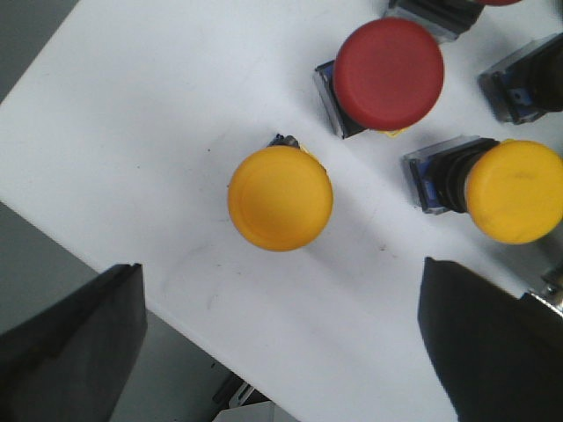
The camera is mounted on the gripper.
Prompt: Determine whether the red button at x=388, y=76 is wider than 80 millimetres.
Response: no

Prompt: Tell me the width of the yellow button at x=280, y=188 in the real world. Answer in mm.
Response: roughly 37 millimetres

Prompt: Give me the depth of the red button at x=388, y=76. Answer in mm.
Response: roughly 148 millimetres

